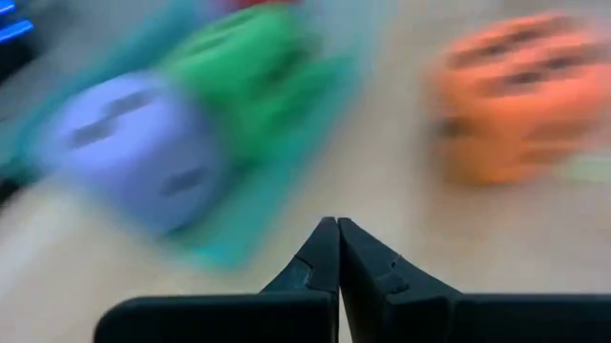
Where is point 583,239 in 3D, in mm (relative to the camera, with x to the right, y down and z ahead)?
(178, 42, 197)

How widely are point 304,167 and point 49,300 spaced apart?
19.9 cm

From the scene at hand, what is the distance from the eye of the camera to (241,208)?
0.221 metres

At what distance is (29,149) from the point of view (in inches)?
10.52

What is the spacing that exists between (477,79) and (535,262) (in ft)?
0.395

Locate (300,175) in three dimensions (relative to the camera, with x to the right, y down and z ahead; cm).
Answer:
(-0.6, 0.1, 24.2)

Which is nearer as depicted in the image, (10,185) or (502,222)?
(502,222)

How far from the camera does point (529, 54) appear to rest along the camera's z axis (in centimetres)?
17.7

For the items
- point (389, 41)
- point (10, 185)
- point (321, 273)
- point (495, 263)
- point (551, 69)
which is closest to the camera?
point (321, 273)

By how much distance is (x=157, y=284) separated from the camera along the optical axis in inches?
8.16

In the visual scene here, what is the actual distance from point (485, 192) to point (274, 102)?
165 millimetres

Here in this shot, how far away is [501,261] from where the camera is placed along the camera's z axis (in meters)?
0.195

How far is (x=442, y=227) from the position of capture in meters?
0.210

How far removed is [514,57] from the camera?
17.8 cm

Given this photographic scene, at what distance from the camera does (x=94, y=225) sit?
0.771 ft

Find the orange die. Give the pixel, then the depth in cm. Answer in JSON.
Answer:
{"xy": [516, 95], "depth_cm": 16.6}

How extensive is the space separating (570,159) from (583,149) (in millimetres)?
16

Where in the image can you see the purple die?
(135, 153)

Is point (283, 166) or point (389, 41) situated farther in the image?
point (389, 41)
